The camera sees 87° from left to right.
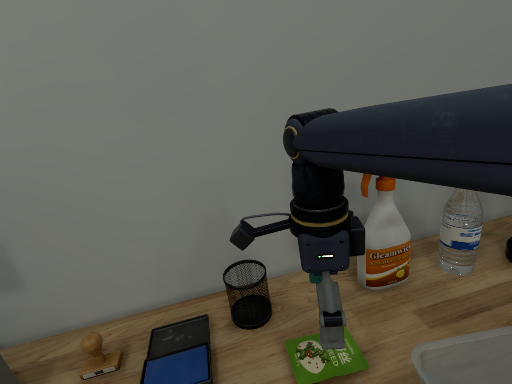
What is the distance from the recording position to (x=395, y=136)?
145 millimetres

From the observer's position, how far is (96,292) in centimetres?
55.1

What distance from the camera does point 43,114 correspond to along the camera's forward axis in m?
0.436

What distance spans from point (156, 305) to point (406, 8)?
2.549 ft

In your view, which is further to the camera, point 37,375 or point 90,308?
point 90,308

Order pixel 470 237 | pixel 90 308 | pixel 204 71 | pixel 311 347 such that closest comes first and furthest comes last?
pixel 311 347
pixel 204 71
pixel 470 237
pixel 90 308

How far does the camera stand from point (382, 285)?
0.537m

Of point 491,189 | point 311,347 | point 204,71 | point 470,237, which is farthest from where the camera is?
point 470,237

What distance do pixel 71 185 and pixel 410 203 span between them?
2.363ft

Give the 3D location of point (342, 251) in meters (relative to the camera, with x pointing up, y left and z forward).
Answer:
(-0.062, -0.090, 0.281)

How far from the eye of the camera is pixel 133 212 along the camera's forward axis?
1.694 feet

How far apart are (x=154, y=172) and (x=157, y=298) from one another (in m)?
0.281

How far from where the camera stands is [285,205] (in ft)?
1.908

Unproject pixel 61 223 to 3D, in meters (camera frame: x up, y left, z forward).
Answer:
(-0.058, 0.355, 0.495)

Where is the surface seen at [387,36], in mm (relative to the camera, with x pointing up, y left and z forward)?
(296, -250, 515)

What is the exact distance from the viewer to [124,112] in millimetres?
460

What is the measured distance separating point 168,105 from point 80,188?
0.709 feet

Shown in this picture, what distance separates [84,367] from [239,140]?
473mm

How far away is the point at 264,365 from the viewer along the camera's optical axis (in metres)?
0.432

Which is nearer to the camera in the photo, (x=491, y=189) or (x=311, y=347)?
(x=491, y=189)

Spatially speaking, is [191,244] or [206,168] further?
[191,244]

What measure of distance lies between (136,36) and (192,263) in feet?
1.407

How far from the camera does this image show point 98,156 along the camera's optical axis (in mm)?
473
